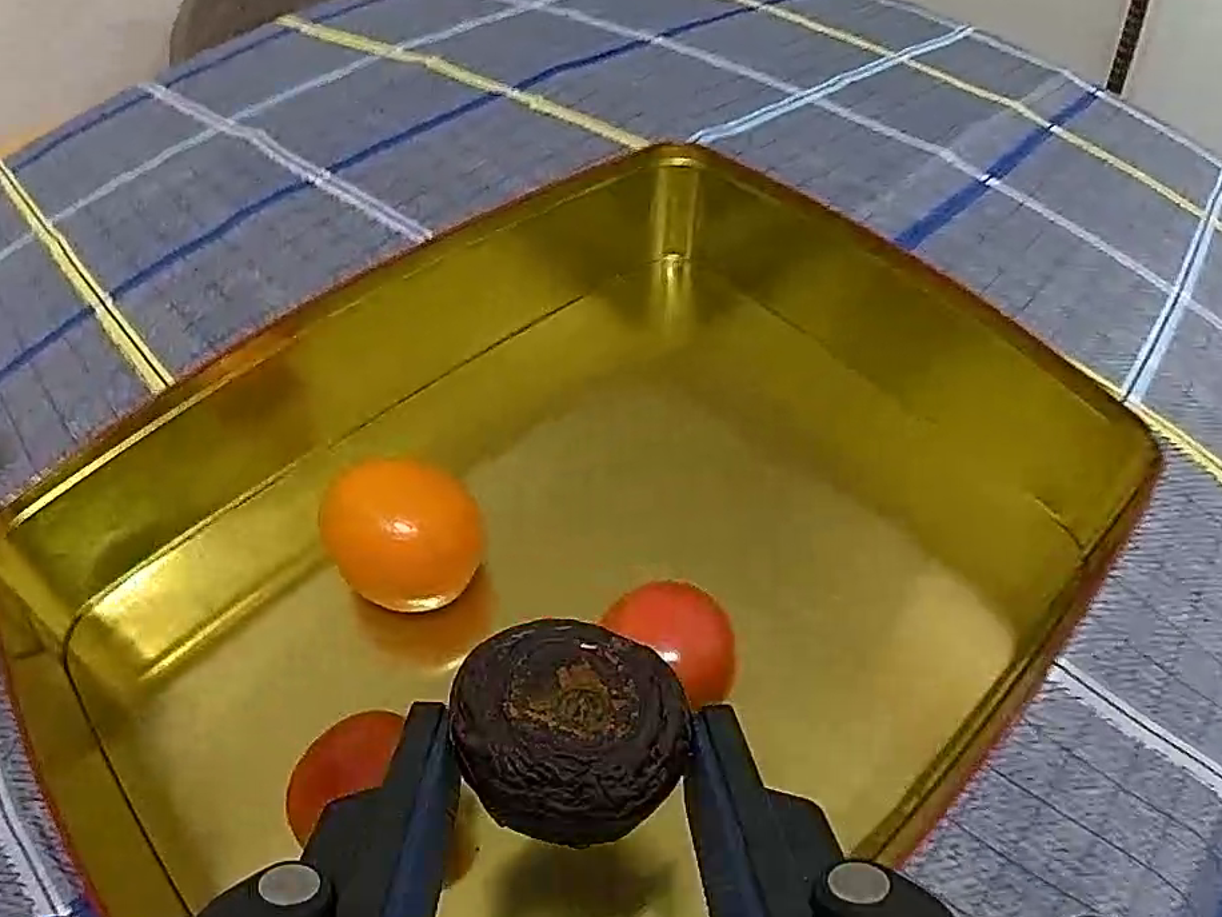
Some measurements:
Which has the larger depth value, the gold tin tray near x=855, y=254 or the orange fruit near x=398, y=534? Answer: gold tin tray
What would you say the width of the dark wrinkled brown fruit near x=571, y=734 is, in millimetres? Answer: 32
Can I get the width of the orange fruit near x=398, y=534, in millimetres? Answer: 38
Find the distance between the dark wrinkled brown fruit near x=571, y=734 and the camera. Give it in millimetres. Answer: 104
